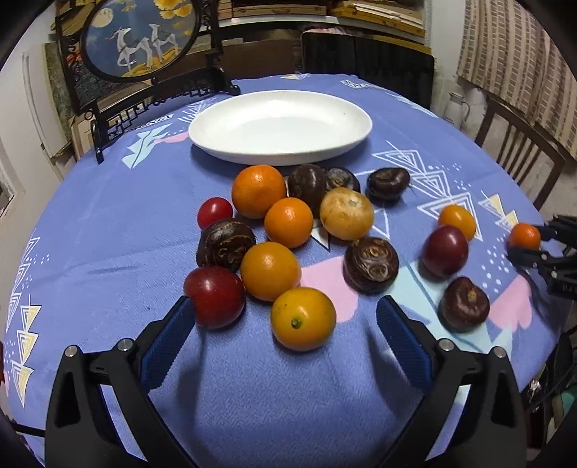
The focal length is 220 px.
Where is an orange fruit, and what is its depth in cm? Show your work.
Pixel: (259, 185)
Opposite edges: (236, 209), (277, 170)
Size in pixels = sqrt((277 - 236)**2 + (209 - 170)**2) = 57 px
Actual size ~ 4.4 cm
Distance from the camera = focal length * actual size / size in pixels = 220 * 4.4 / 57 = 17.0 cm
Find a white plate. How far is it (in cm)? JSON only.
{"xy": [263, 127], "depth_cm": 30.4}
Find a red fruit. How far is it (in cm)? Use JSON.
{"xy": [217, 293], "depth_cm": 11.3}
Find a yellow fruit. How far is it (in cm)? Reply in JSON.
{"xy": [303, 315], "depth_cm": 10.2}
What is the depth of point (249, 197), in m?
0.161
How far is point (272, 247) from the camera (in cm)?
13.1
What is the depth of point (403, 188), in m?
0.181
